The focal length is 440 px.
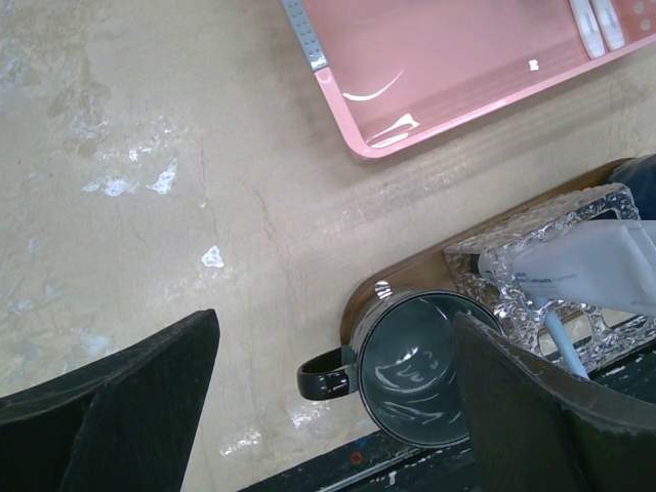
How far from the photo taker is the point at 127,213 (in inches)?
13.81

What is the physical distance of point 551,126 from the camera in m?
0.367

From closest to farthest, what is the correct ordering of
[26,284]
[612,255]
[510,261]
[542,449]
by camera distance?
[542,449] < [612,255] < [510,261] < [26,284]

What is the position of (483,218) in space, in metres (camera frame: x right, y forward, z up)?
(0.130, 0.363, 0.023)

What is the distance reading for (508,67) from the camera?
14.37 inches

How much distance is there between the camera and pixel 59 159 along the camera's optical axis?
349 mm

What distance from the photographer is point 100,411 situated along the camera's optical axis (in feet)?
0.272

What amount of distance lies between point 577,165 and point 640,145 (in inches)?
2.48

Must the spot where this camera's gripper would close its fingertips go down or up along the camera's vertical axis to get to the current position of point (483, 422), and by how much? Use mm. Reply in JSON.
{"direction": "down", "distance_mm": 20}

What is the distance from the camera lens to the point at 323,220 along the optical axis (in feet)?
1.174

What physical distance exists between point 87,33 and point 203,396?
33.3 cm

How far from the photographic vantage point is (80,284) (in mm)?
349

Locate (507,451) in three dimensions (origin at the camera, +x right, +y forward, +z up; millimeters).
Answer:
(38, 91, -44)

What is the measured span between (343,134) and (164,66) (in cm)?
17.4

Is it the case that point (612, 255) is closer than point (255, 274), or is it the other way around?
point (612, 255)

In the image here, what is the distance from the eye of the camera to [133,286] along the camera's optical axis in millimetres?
350

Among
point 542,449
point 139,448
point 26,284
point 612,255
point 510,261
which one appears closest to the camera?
point 542,449

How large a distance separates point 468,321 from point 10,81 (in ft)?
1.267

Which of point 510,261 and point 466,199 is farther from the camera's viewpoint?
point 466,199

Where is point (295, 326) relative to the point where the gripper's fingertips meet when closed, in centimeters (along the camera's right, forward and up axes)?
(-2.8, 20.8, -3.9)

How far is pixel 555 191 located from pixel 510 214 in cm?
4.6

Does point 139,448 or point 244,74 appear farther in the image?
point 244,74

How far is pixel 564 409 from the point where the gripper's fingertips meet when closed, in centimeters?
8.8

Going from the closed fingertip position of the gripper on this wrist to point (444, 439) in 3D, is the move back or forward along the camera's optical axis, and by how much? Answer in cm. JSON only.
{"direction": "forward", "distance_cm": 9.8}

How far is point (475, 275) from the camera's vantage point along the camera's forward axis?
11.16 inches

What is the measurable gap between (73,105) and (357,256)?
0.248m

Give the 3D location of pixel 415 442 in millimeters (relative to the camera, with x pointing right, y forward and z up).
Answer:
(49, 242, -109)
